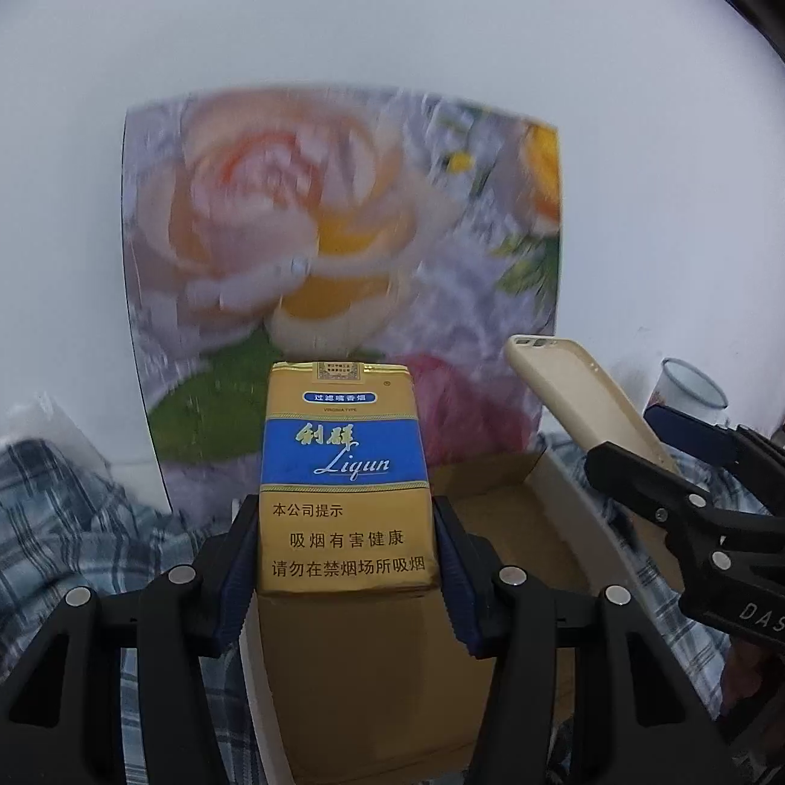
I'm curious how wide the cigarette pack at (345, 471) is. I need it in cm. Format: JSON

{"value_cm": 5.1}

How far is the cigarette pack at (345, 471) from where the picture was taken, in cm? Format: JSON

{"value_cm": 11.3}

